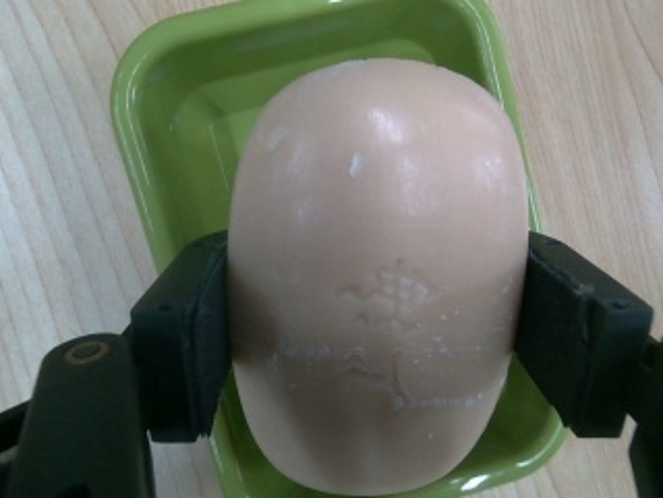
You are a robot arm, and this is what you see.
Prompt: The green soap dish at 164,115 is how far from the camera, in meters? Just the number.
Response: 0.113

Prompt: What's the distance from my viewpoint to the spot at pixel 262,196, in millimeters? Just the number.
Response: 78

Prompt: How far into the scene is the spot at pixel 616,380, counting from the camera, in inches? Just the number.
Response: 2.8

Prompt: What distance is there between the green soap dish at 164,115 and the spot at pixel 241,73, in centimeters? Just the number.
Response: 2.7

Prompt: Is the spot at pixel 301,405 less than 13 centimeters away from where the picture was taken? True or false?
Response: True.

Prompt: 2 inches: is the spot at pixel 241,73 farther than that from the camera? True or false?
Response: True.

